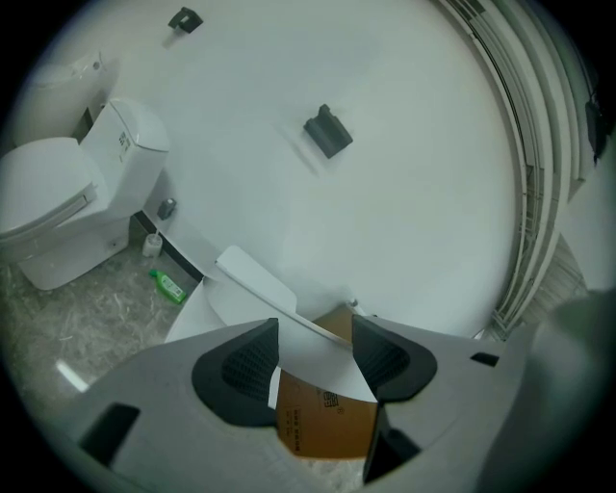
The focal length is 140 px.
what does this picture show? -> it's a fisheye view from a gripper over a space with white toilets, a pale wall, a green bottle on a grey floor and a brown cardboard box below the jaws.
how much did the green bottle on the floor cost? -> i can't tell its price from a photo.
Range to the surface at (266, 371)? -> From the viewpoint of this photo, the surface at (266, 371) is 69 millimetres away.
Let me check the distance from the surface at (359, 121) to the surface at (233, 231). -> distance from the surface at (359, 121) to the surface at (233, 231) is roughly 748 millimetres
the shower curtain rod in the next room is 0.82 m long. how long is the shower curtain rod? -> 0.82 m
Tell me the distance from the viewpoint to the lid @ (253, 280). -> The camera sees the lid @ (253, 280) at a depth of 539 millimetres.
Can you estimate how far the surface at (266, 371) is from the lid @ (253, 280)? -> A straight line from the lid @ (253, 280) to the surface at (266, 371) would be 517 millimetres long.
